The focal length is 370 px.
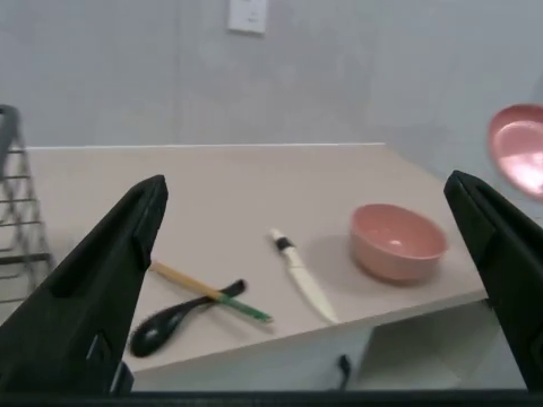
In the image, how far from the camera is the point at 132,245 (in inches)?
4.05

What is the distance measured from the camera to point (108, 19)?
0.721 metres

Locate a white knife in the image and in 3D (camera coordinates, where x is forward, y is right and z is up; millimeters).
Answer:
[301, 275], at (523, 42, -102)

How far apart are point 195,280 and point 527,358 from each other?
1.391 ft

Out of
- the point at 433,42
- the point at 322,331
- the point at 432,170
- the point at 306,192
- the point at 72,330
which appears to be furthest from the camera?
the point at 432,170

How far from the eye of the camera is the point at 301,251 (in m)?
0.585

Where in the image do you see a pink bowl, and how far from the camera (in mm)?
(397,239), 613 mm

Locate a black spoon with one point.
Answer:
(173,323)

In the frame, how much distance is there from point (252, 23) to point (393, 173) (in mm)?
488

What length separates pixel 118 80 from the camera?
78.0 cm

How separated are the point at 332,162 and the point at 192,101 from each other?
0.366 meters

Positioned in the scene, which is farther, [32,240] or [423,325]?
[423,325]

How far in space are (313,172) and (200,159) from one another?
262 mm

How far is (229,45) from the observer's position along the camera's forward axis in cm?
82.0

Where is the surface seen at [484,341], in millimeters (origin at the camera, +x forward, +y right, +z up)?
(760, 448, -292)

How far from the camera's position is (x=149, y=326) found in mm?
396

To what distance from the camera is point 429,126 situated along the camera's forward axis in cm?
115.0

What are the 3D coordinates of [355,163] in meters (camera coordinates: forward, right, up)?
(0.955, 0.217, 0.103)

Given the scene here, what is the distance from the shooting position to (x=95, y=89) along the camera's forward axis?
2.537ft

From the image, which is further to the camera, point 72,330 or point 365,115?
point 365,115
